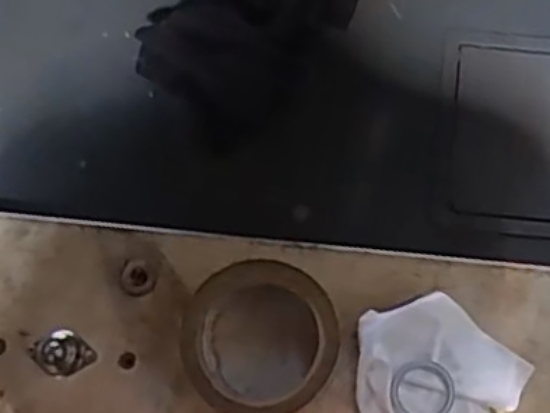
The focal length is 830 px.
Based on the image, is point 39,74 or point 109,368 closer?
point 109,368

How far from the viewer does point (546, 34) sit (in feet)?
2.13

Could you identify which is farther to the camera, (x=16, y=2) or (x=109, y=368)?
(x=16, y=2)

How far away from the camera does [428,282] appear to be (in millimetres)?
576

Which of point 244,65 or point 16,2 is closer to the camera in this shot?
point 244,65

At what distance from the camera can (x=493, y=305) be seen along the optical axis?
22.37 inches

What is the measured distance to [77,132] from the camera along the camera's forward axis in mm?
643

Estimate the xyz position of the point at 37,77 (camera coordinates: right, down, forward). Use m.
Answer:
(-0.184, -0.100, 0.665)

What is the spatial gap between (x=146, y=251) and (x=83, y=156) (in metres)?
0.10

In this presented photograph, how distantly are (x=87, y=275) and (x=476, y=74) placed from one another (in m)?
0.33

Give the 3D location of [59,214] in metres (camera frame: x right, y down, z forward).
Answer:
(-0.161, 0.006, 0.642)

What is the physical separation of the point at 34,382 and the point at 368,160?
0.28m

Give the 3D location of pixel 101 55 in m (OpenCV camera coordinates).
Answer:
(-0.134, -0.118, 0.661)

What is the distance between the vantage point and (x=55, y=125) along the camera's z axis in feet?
2.13

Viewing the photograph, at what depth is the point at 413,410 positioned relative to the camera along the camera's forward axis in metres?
0.54

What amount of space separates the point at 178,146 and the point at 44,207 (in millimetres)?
113

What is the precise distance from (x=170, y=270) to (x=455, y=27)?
294mm

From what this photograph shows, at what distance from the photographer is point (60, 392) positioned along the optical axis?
58.5 centimetres

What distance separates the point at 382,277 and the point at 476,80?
180mm

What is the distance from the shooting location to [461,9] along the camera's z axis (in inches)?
25.92

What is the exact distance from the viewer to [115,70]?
65.5cm
